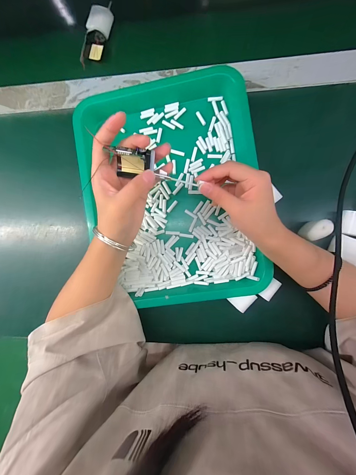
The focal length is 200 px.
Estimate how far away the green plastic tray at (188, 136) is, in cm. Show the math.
Edge pixels: (159, 79), (191, 303)
True size ≈ 34.5 cm
Size in the image = sqrt((191 - 159)^2 + (303 - 79)^2) = 226 px
Distance from the camera = focal length * true size / size in the image = 200 * 34.5 / 226 = 30.5 cm
